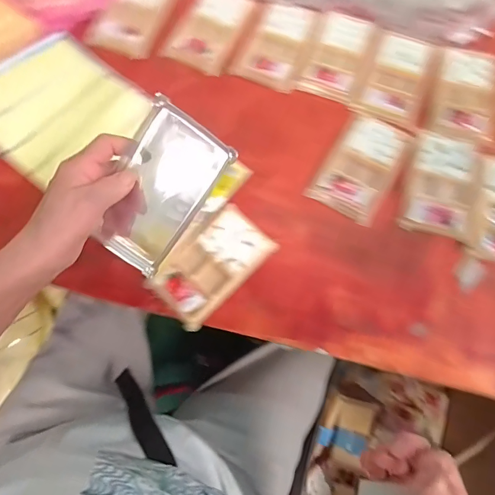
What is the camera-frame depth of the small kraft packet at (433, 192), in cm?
46.1
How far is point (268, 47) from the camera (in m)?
0.517
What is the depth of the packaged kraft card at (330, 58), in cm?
51.3
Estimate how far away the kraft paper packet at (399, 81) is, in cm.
50.0
